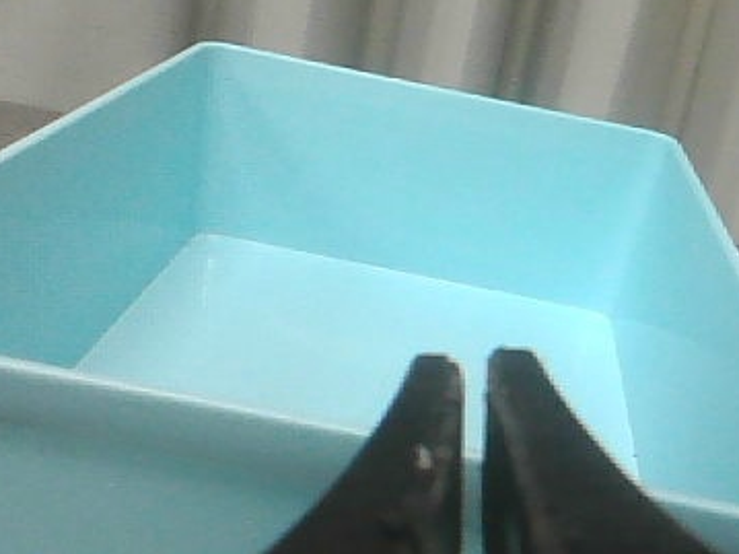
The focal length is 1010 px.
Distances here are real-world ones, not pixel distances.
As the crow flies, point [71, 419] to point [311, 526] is 0.156 metres.
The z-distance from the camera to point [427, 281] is 0.534 metres.
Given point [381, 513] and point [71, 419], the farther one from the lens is point [71, 419].
